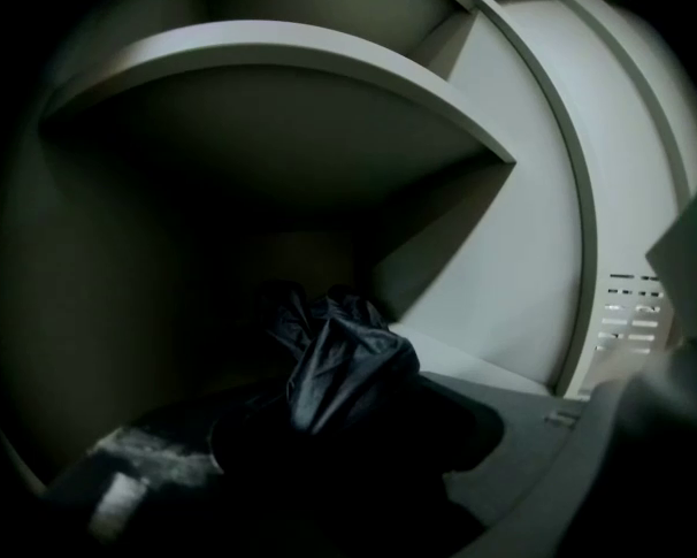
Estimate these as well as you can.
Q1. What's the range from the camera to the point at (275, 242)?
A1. 0.337 meters

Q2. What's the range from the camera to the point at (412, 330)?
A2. 0.251 meters

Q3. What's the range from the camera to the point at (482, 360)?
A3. 0.145 meters

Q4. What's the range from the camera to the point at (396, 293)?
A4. 0.286 meters

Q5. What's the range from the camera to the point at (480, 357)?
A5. 0.149 meters

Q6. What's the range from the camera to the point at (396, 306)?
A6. 0.289 meters

